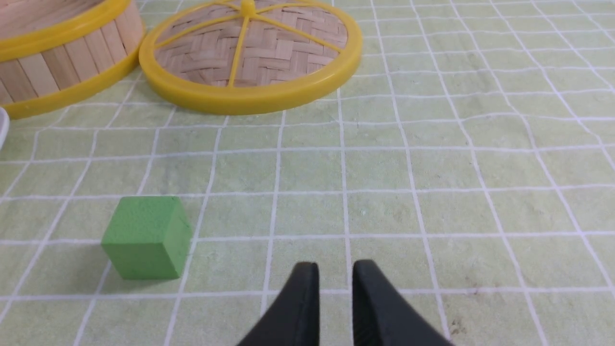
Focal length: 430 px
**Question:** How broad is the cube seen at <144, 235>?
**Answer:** 5.2 cm

